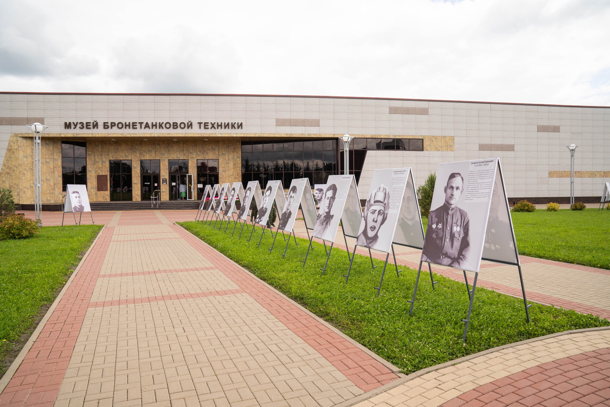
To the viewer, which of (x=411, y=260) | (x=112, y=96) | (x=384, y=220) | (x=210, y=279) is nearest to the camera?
(x=384, y=220)

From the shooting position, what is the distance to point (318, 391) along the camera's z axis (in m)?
3.51

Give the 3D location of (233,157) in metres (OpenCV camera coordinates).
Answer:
(-6.75, -4.36, 35.91)

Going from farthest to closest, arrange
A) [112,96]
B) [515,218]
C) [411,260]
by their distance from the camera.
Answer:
[112,96], [515,218], [411,260]

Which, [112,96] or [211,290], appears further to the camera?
[112,96]

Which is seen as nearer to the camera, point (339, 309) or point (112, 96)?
point (339, 309)

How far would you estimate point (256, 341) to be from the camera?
4.66m

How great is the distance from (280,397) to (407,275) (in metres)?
4.93

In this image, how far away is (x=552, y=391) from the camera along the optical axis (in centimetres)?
342

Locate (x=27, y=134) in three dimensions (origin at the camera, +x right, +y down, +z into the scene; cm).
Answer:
(-2242, -554, 3089)

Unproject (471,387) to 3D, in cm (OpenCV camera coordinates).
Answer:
(154, 170, 354)

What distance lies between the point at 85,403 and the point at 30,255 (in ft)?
27.7

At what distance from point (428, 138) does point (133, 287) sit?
3246cm

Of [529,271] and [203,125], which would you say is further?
[203,125]

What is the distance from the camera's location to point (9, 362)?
4.21 m

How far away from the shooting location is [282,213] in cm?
1027

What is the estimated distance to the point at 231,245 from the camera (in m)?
11.8

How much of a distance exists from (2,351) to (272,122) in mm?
30144

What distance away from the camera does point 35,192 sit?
21.0 m

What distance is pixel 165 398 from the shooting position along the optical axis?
134 inches

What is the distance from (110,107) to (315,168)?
18043mm

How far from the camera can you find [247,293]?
6.82 meters

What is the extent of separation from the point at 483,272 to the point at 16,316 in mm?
8640
